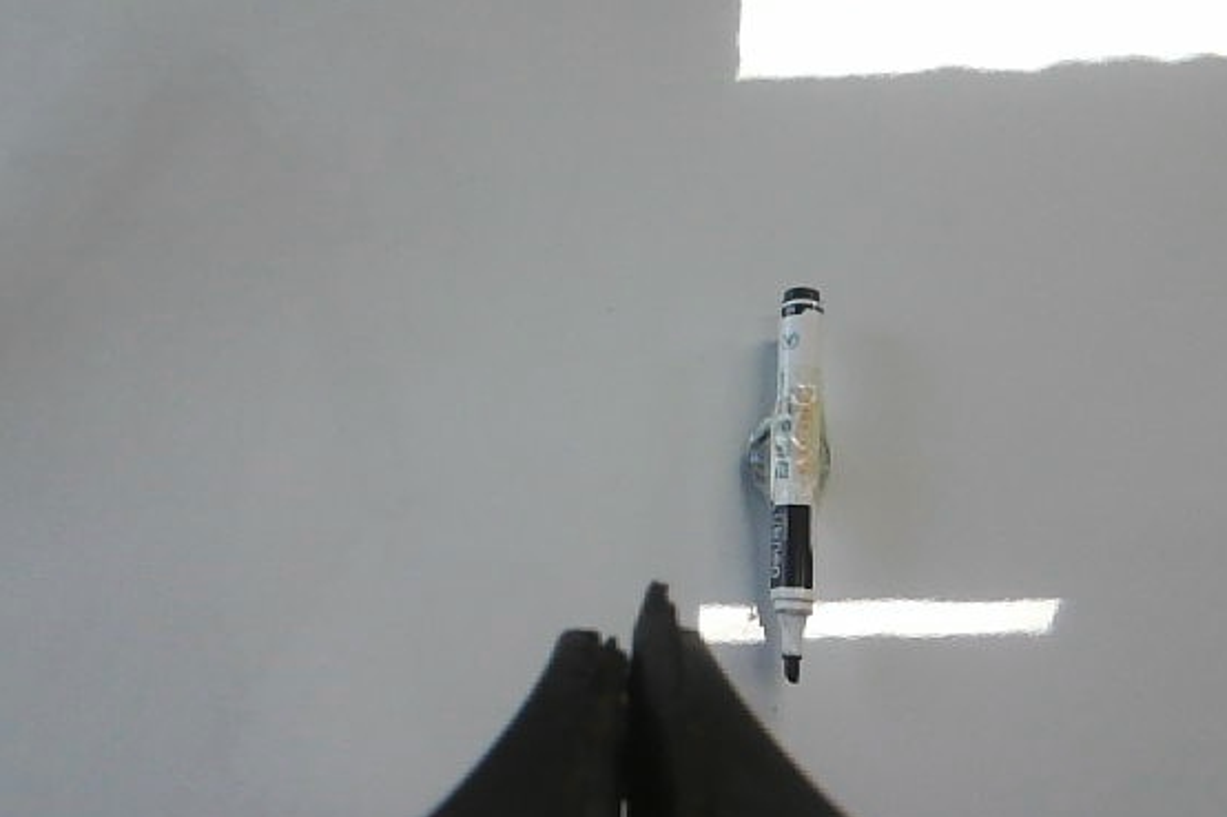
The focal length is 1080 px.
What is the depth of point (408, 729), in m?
0.36
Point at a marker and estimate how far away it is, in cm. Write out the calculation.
Location: (798, 437)
Endpoints: (786, 674), (803, 289)
Apparent size = √((803 − 786)² + (674 − 289)²) = 385 px
Actual size ≈ 13.2 cm
Distance = focal length × actual size / apparent size = 1080 × 13.2 / 385 = 37.0 cm
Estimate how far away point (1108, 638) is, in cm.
37.5
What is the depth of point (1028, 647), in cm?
37.4
